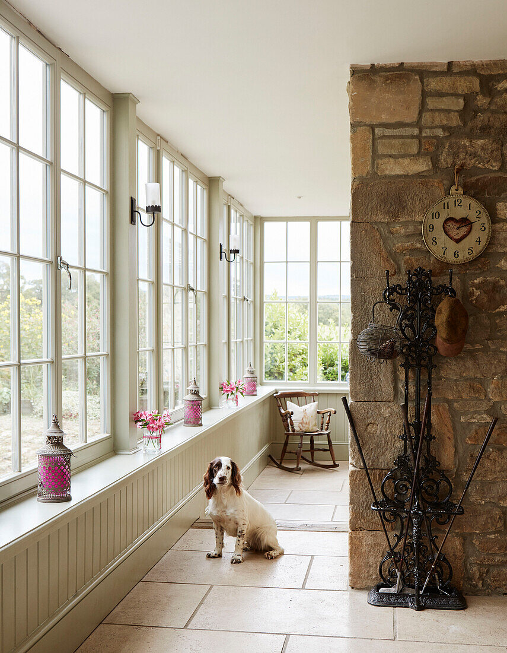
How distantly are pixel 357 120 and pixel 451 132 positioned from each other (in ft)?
1.58

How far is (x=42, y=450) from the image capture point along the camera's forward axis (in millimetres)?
2688

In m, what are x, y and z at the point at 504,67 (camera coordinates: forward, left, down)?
(3.28, -1.27, -1.30)

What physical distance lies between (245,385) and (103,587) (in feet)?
13.3

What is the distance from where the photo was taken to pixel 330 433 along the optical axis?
7.71 m

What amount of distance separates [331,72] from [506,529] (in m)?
2.51

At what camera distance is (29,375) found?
2.85 metres

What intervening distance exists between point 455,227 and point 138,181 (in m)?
2.01

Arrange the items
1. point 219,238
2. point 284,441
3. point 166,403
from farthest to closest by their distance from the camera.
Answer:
point 284,441 → point 219,238 → point 166,403

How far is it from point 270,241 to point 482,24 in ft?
17.4

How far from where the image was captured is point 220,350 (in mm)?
6051

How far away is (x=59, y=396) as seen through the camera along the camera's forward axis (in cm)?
306

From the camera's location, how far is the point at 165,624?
9.71ft

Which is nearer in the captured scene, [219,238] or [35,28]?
[35,28]

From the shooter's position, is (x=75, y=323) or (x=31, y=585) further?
(x=75, y=323)

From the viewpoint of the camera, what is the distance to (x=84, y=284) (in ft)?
11.2

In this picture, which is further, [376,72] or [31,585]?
[376,72]

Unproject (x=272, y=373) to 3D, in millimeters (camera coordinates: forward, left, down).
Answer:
(8156, -238, 584)

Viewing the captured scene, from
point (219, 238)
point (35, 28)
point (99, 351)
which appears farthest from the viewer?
point (219, 238)

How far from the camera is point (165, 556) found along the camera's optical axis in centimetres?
392

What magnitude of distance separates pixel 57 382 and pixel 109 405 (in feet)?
2.43

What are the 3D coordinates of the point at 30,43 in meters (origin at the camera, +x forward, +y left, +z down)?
(2.86, 0.98, -1.25)

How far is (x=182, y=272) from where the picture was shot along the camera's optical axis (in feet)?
16.7
